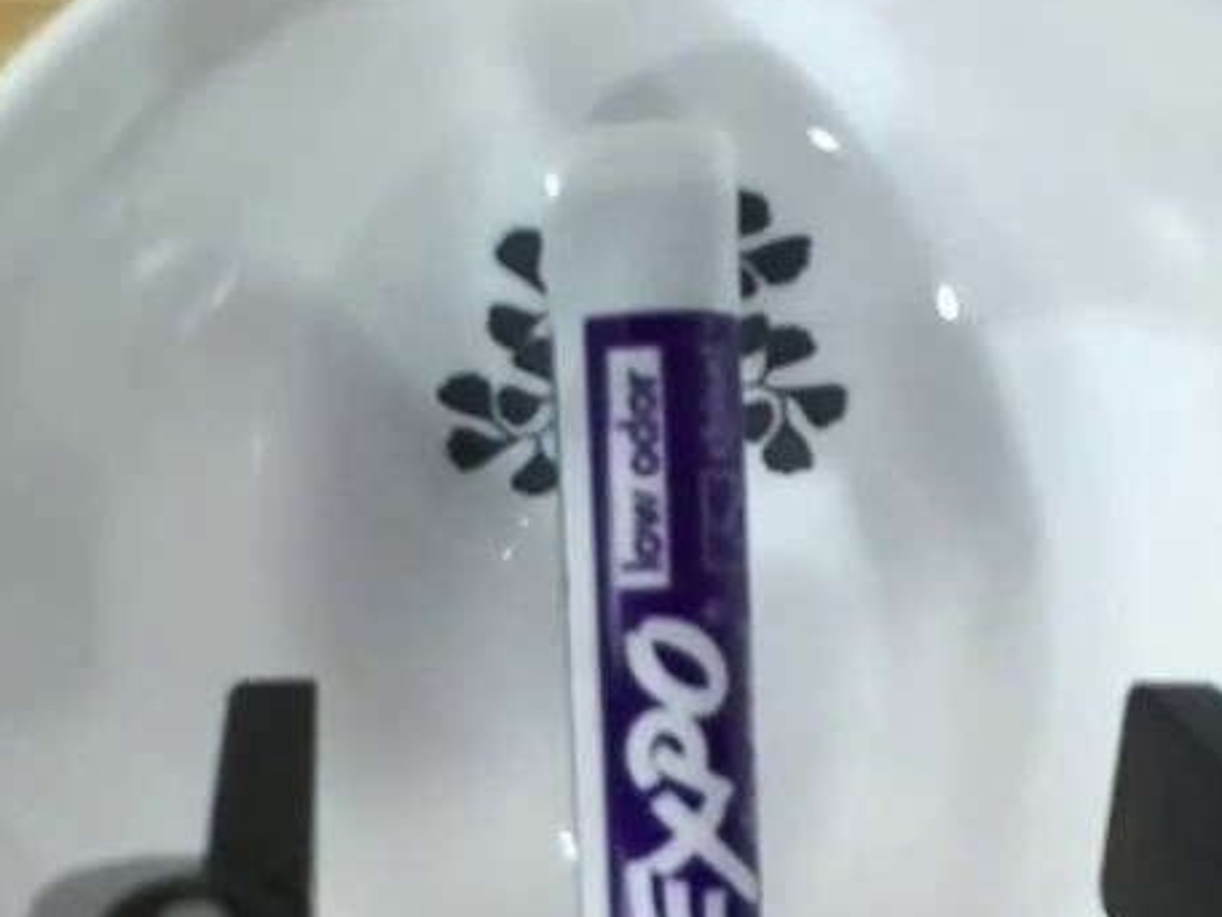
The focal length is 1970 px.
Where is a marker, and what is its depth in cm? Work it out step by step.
Location: (639, 194)
Edges: (572, 671), (748, 664)
Size in pixels = √((748 - 572)² + (671 - 664)²) = 176 px
Physical size ≈ 1.6 cm
Distance from the camera = focal length · physical size / size in pixels = 1970 · 1.6 / 176 = 17.9 cm
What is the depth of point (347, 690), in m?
0.217
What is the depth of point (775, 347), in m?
0.204
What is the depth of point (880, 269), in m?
0.199
